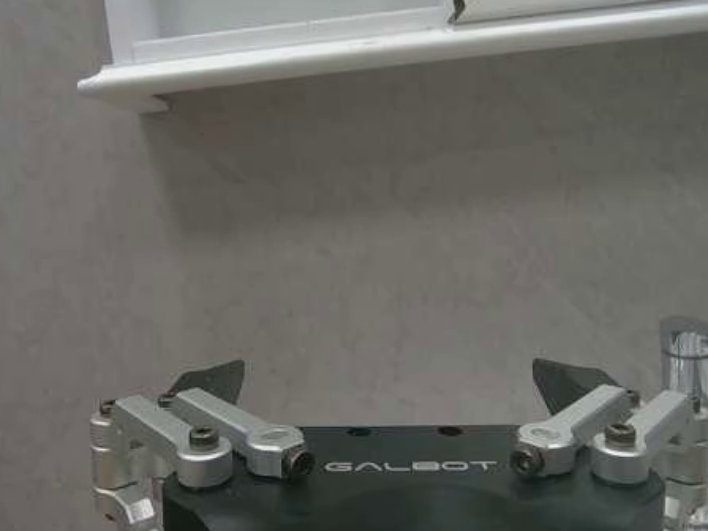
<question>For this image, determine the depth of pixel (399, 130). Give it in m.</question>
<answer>0.590 meters</answer>
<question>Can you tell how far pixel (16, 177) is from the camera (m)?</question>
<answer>0.607 meters</answer>
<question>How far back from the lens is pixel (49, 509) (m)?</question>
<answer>0.647 meters</answer>
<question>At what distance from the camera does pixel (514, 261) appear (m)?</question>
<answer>0.604 meters</answer>
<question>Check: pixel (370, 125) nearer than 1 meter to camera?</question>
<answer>yes</answer>
